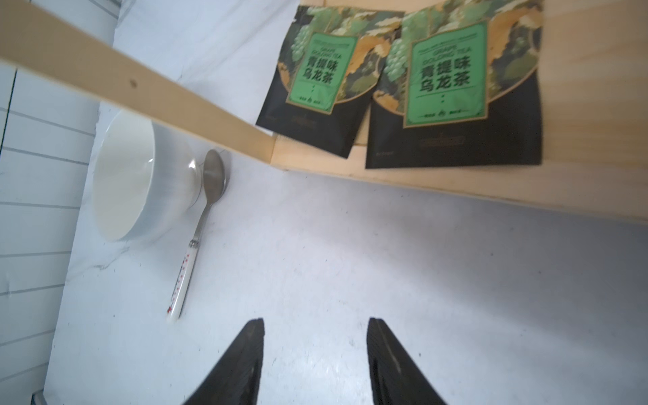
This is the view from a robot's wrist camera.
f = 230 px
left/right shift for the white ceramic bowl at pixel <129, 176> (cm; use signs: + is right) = -20
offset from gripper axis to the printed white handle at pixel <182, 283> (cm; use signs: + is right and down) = [-14, 9]
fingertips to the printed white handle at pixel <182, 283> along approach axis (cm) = 11
